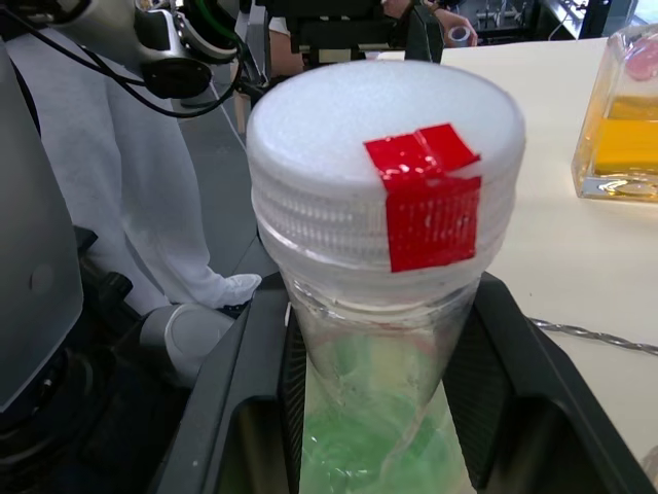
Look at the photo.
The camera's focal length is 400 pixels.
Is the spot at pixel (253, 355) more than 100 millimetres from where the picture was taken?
No.

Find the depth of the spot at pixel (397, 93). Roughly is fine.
61 millimetres.

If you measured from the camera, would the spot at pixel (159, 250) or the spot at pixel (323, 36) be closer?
The spot at pixel (323, 36).

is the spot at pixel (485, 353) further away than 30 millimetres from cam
Yes.

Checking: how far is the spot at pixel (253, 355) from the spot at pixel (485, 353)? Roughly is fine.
37 millimetres.

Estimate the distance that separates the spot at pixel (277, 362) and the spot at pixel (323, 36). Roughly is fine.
199 millimetres.

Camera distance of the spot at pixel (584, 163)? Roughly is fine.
330 millimetres.

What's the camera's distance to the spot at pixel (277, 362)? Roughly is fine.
61 millimetres.

